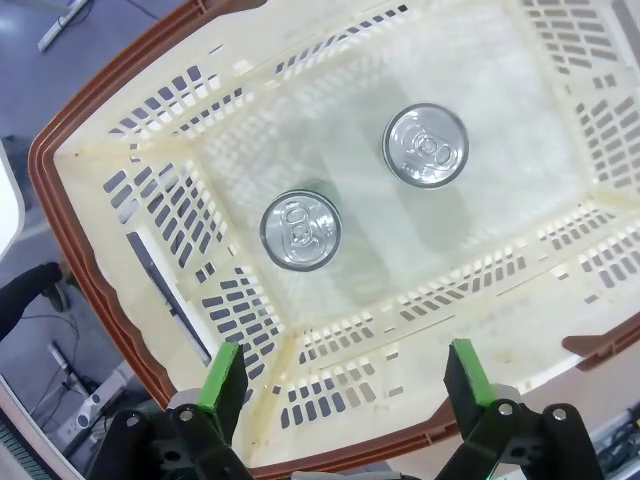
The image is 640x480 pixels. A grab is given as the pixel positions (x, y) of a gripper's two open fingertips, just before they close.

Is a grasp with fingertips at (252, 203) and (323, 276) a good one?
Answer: Yes

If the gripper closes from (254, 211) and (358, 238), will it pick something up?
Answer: Yes

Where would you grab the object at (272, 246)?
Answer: [[263, 192], [350, 253]]

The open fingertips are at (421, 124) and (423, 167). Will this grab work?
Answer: No

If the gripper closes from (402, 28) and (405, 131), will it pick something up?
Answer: No

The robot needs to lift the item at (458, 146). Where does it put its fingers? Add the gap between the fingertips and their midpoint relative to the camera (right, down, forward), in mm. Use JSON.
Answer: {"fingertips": [[419, 92], [420, 199]], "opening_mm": 71, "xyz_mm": [67, -66, 226]}

